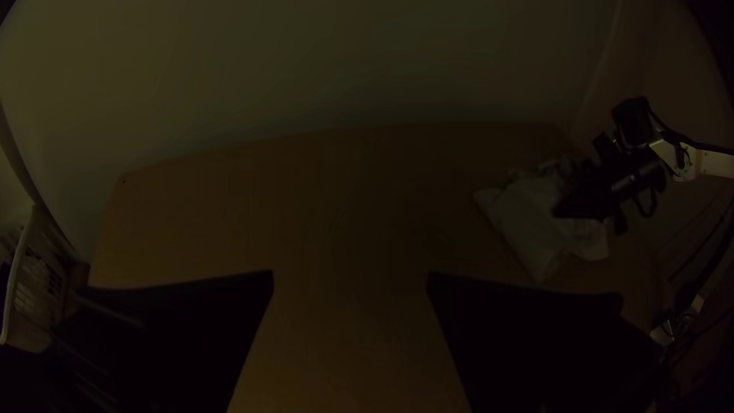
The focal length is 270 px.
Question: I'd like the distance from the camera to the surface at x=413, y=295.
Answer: approximately 29 cm

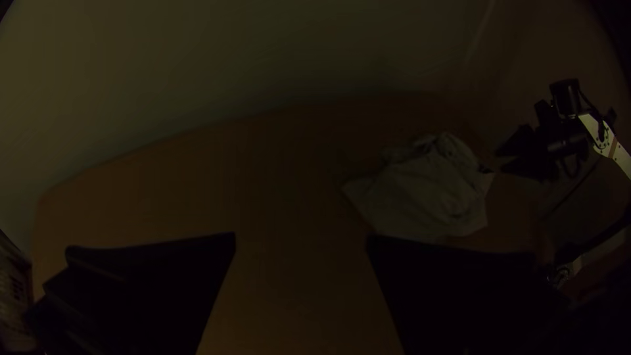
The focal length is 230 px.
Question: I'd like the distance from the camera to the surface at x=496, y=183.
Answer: approximately 46 cm

